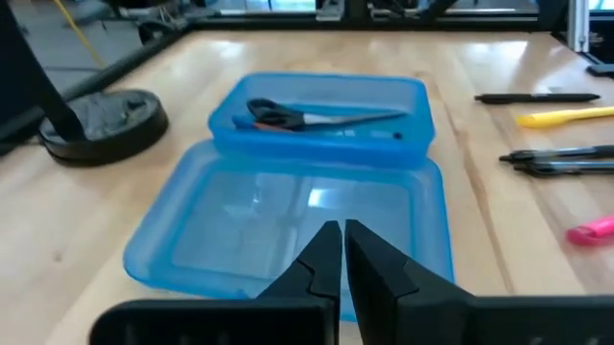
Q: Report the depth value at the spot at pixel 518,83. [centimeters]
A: 43.3 cm.
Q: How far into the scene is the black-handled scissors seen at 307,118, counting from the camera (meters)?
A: Roughly 0.366 m from the viewpoint.
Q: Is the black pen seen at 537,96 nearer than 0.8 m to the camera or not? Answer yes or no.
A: Yes.
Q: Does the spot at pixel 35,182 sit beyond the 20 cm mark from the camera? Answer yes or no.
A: Yes.
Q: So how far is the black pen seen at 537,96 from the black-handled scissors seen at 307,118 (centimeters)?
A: I get 29.3 cm.
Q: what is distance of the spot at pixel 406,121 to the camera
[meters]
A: Roughly 0.362 m.
